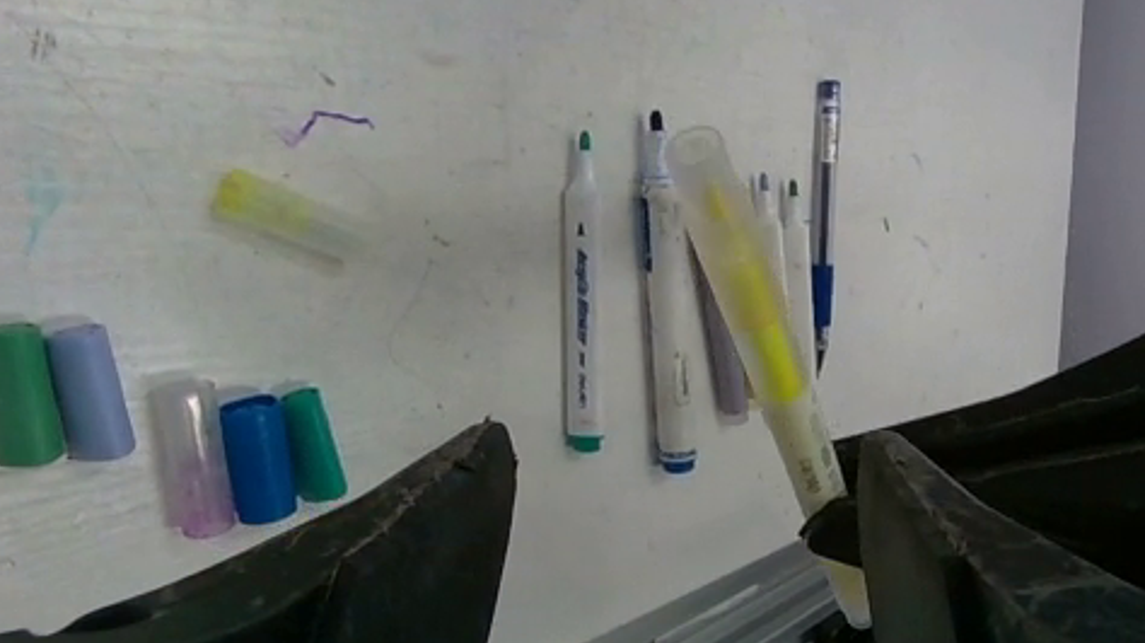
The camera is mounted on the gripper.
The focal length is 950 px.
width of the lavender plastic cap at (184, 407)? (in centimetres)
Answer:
1.5 cm
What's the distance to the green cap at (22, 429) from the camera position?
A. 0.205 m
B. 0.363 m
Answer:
A.
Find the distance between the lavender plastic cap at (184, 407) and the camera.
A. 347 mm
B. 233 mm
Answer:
B.
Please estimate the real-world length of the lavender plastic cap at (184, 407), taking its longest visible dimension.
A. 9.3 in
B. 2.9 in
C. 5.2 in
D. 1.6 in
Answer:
D.
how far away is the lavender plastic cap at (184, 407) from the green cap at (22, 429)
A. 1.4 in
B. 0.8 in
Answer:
A.
